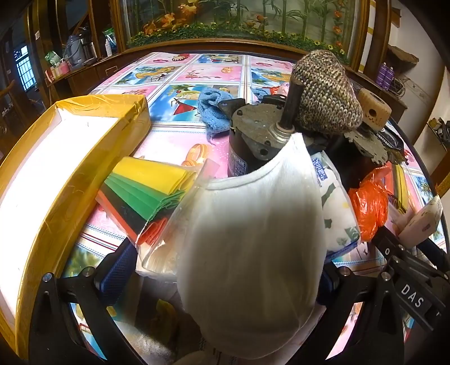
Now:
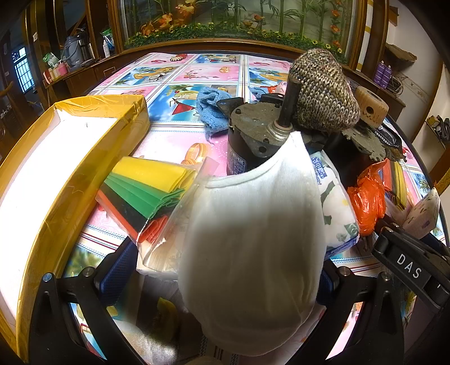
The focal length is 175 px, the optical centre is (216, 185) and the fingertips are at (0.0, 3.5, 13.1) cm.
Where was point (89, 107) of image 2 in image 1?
[90, 106]
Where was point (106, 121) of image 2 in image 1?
[107, 120]
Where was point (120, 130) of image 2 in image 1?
[121, 130]
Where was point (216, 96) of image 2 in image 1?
[217, 97]
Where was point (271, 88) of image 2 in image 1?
[273, 89]
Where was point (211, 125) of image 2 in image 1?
[213, 126]
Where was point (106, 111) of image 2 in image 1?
[107, 110]
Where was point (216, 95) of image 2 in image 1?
[217, 96]
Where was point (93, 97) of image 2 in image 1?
[94, 97]
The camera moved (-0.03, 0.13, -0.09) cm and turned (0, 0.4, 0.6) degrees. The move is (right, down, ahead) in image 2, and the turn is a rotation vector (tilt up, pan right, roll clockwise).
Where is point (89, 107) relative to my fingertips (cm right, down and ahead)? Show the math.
In image 1: (90, 106)
Lens distortion: too large to triangulate
Depth by eye ≈ 18.7 cm
Right of the camera ≈ -18.6 cm
Down from the camera ≈ -11.5 cm
From the fingertips = (right, down, depth) - fingertips = (-18.6, -11.5, 18.7) - (0.0, 3.5, 13.1) = (-18.6, -15.0, 5.6) cm
Would the fingertips close on that exact spot? no
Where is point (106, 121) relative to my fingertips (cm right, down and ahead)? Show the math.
In image 1: (107, 120)
Lens distortion: too large to triangulate
Depth by eye ≈ 19.2 cm
Right of the camera ≈ -15.0 cm
Down from the camera ≈ -8.7 cm
From the fingertips = (right, down, depth) - fingertips = (-15.0, -8.7, 19.2) - (0.0, 3.5, 13.1) = (-15.0, -12.2, 6.1) cm
Would the fingertips close on that exact spot? no
